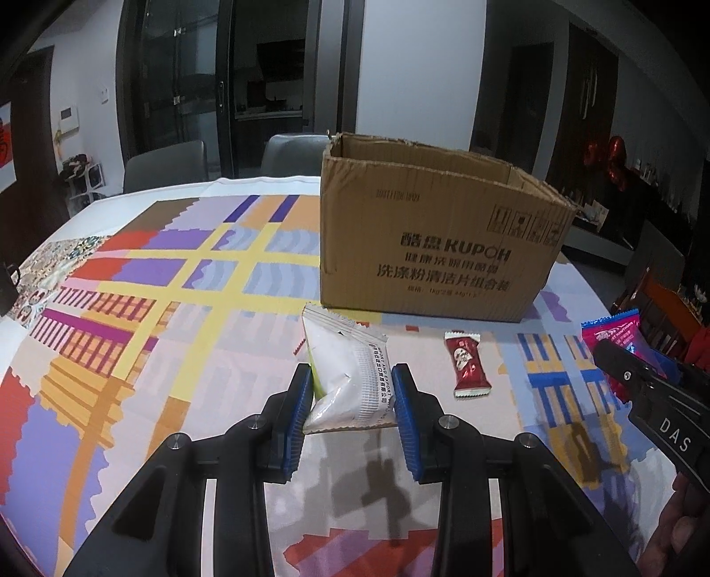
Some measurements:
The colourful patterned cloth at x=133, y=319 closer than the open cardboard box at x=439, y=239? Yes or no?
No
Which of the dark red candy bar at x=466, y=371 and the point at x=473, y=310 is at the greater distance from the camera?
The point at x=473, y=310
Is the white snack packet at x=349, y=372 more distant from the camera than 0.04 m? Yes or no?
Yes
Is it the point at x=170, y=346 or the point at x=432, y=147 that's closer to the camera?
The point at x=170, y=346
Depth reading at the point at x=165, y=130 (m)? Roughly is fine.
1.17 m
